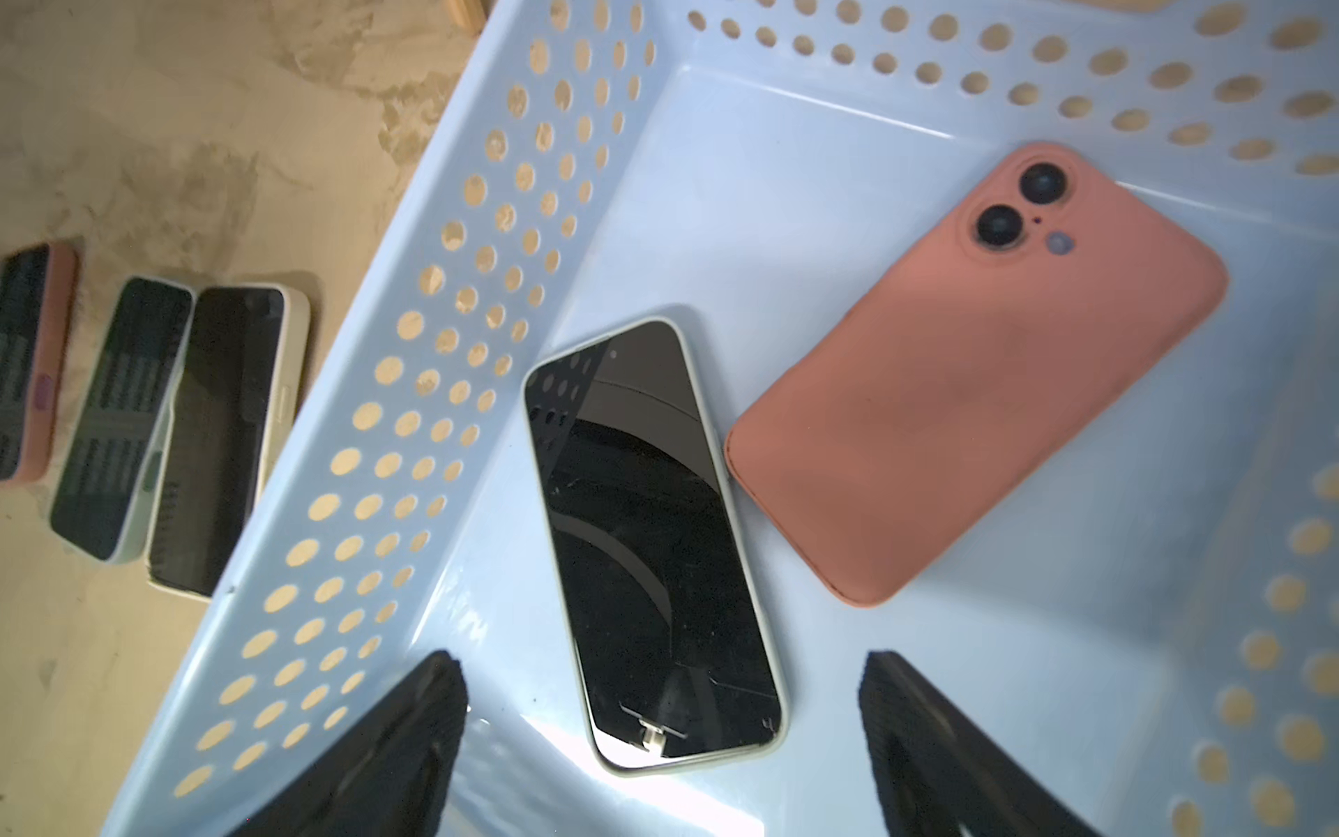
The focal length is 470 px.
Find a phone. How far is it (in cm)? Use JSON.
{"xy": [681, 687], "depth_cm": 16.6}
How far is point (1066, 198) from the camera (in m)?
0.15
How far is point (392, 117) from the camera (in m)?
0.27
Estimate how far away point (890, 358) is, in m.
0.16
